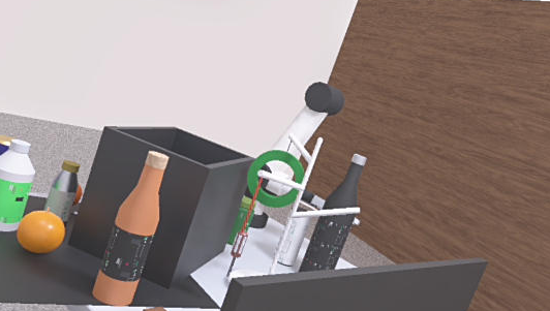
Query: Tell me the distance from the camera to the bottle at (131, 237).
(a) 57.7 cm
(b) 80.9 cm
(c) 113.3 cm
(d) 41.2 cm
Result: b
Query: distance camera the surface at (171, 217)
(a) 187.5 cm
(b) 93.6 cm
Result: b
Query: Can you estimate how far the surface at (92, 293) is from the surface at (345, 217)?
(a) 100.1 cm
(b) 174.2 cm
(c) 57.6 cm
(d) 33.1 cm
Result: c
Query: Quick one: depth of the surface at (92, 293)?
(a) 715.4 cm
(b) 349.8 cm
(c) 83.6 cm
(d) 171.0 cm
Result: c
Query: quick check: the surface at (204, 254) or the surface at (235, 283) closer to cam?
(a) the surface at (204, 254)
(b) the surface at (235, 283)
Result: b
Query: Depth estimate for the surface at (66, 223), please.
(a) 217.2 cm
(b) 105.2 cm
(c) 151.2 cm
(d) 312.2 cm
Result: b
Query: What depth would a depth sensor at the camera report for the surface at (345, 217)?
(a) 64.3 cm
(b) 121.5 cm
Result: b
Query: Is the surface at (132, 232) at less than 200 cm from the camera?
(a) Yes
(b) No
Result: a
